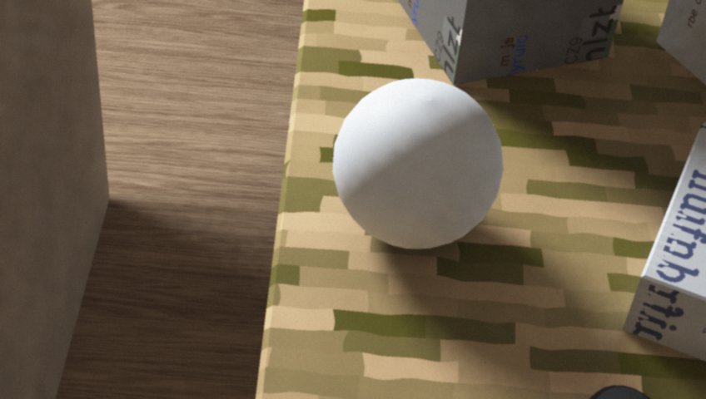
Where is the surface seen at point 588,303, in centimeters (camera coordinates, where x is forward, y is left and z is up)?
(40.4, -7.8, -3.5)

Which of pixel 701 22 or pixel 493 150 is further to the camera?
pixel 701 22

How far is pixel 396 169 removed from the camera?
37.8 centimetres

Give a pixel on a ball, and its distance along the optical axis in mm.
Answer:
(418, 164), 377 mm

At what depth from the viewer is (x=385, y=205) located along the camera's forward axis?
38.3 centimetres

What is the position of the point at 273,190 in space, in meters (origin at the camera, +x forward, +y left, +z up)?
(1.393, 0.091, 0.010)

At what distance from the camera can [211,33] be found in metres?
1.599

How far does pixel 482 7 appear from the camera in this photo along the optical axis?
18.09 inches

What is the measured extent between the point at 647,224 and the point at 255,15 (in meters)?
1.252

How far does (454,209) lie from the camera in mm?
384

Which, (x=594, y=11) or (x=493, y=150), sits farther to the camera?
(x=594, y=11)

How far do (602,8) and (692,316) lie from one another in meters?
0.153

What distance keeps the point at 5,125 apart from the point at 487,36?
0.536m

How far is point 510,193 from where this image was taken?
0.440 m

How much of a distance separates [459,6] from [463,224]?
108 mm

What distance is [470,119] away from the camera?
386mm

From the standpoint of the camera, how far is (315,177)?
43.9cm

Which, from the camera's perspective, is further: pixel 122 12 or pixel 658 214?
pixel 122 12
